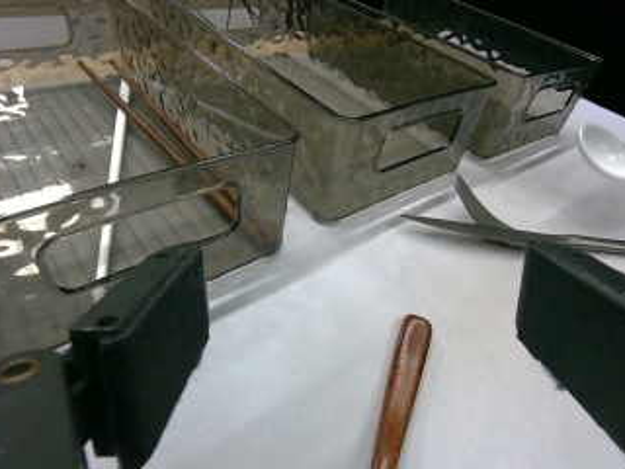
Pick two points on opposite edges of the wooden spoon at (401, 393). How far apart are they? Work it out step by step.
True span ≈ 1.4 cm
Edge pixels: (384, 389), (415, 396)
Apparent span = √((415 − 384)² + (396 − 389)²) = 32 px
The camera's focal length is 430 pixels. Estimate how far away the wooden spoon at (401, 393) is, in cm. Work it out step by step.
Depth = focal length × true span ÷ apparent span = 430 × 1.4 ÷ 32 = 18.8 cm
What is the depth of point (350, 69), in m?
0.430
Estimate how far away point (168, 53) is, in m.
0.285
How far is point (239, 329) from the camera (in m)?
0.208
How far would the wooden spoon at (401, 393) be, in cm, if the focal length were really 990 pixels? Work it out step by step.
Depth = focal length × true span ÷ apparent span = 990 × 1.4 ÷ 32 = 43.3 cm
